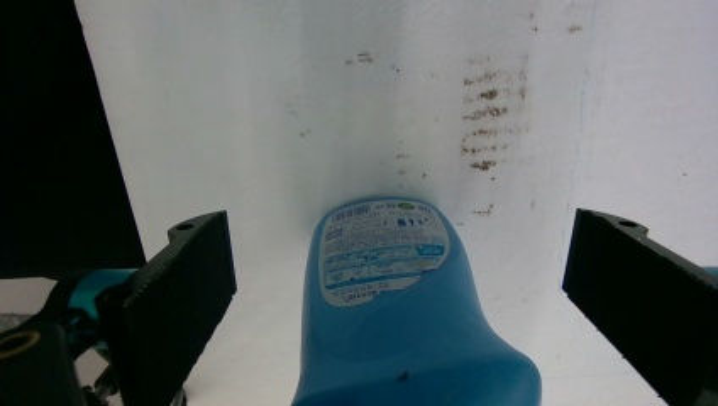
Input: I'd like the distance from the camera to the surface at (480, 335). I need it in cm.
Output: 12.7 centimeters
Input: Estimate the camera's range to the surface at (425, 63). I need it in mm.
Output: 223 millimeters
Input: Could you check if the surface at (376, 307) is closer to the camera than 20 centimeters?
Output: yes
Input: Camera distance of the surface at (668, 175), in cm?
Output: 24.9 centimeters
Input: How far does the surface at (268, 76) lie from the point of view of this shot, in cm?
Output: 22.4 centimeters
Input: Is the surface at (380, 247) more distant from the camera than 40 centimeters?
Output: no
